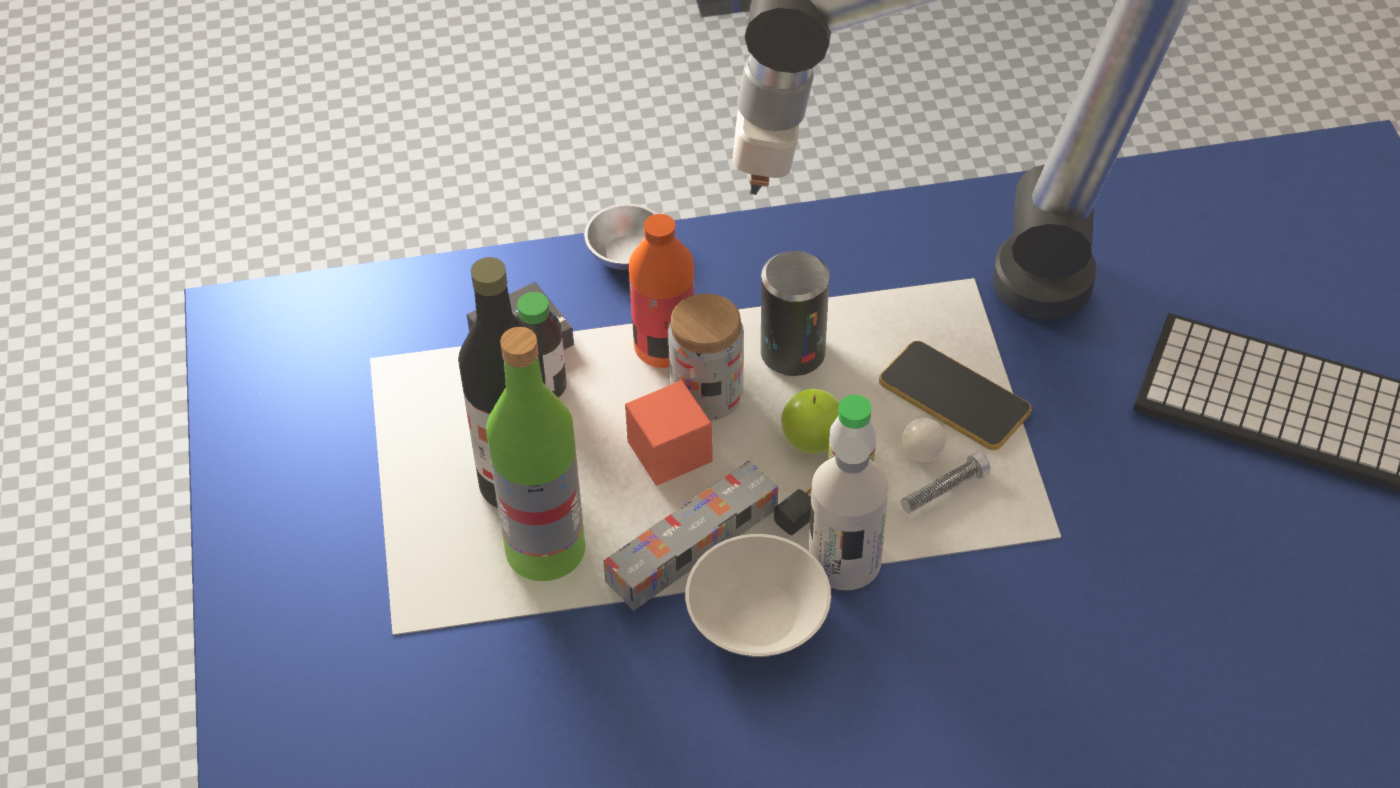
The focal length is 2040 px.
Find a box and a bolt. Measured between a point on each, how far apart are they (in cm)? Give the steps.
Box: at (690, 534), depth ≈ 188.5 cm
Bolt: at (948, 482), depth ≈ 194.1 cm
Gap across the image ≈ 25.0 cm
Depth gap = 194.1 − 188.5 = 5.6 cm
Straight-line distance = √(gap across the image² + depth gap²) = √(25.0² + 5.6²) = 25.6 cm
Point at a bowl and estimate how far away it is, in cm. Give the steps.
Position in the image: (758, 595)
Opposite edges: (686, 595), (830, 595)
Span in the image = 830 − 686 = 144 px
Real span ≈ 13.1 cm
Depth = focal length × real span / span in the image = 2040 × 13.1 / 144 = 185.6 cm
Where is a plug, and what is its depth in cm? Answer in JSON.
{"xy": [794, 511], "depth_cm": 191.2}
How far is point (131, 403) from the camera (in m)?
2.93
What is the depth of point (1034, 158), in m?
3.22
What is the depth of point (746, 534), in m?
1.93
